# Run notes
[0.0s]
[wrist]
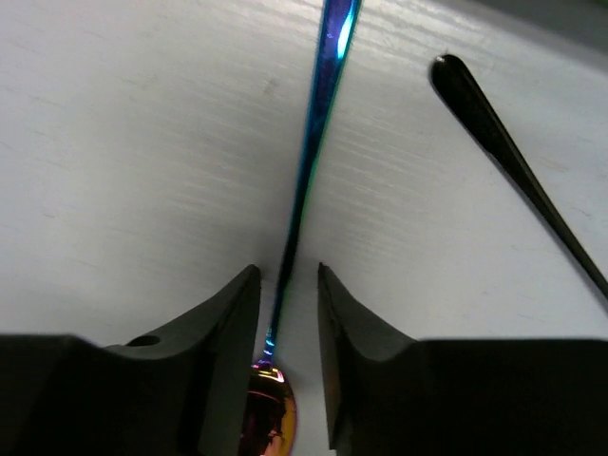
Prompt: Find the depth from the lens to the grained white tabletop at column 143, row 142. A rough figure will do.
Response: Estimated at 13 cm.

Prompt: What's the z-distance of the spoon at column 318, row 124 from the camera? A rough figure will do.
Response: Roughly 13 cm from the viewpoint.

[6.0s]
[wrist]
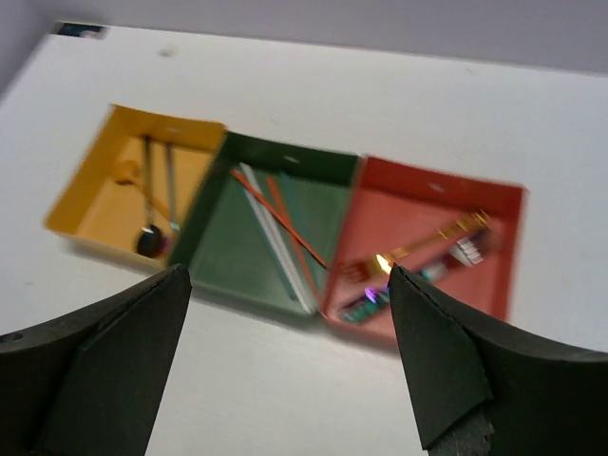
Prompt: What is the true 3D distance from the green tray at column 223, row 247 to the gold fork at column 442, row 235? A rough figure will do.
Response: My estimate is 28 cm.

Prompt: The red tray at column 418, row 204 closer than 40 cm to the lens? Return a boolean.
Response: False

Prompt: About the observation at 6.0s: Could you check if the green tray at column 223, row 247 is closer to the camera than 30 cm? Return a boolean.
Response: False

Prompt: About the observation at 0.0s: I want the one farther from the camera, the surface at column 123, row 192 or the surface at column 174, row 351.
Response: The more distant is the surface at column 123, row 192.

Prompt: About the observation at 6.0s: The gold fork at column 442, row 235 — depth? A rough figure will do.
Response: 46 cm.

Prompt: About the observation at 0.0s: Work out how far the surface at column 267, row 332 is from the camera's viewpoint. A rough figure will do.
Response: The depth is 16 cm.

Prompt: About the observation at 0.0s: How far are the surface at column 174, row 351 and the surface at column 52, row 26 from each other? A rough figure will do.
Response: The distance is about 12 cm.

